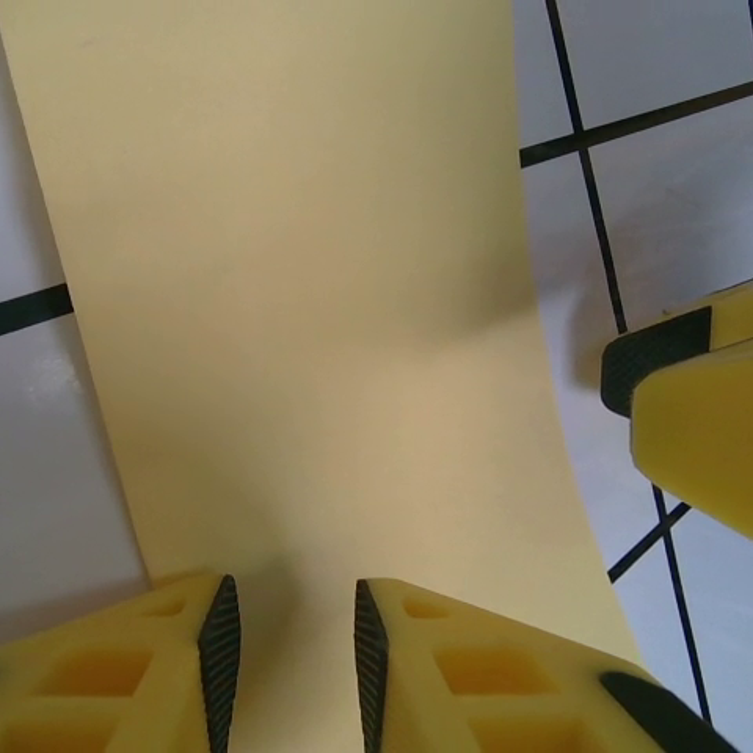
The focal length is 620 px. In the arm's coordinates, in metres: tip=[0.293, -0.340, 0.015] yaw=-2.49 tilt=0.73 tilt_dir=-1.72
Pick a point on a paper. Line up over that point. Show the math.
Paper: at (280, 179)
Going straight down, the gripper lands at: (272, 594)
Offset right in the picture ≈ 0.000 m
Offset up in the picture ≈ 0.066 m
Picture right, in the arm's axes = (cos(yaw), sin(yaw)) = (cos(-2.49), sin(-2.49)) = (-0.795, -0.606)
Picture up, in the arm's axes = (-sin(yaw), cos(yaw)) = (0.606, -0.795)
Move = offset right × picture right + offset up × picture up = 0.000 × (-0.795, -0.606) + 0.066 × (0.606, -0.795) = (0.040, -0.052) m
Goal = tip + move = (0.293, -0.340) + (0.040, -0.052) = (0.333, -0.392) m
Length of the move = √(0.040² + (-0.052)²) = 0.066 m
Lined up to begin with (within 0.02 m)? 0.066 ≥ 0.02, so no
